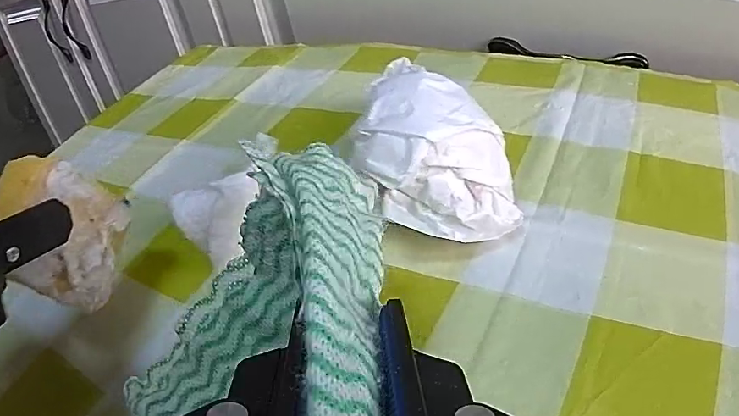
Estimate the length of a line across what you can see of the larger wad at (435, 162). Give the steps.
True size ≈ 8.1 cm
Edge pixels: (381, 77), (485, 241)
Size in pixels = √((485 − 381)² + (241 − 77)²) = 194 px
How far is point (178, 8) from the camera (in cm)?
58.7
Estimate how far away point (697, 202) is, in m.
0.211
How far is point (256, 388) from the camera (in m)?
0.088
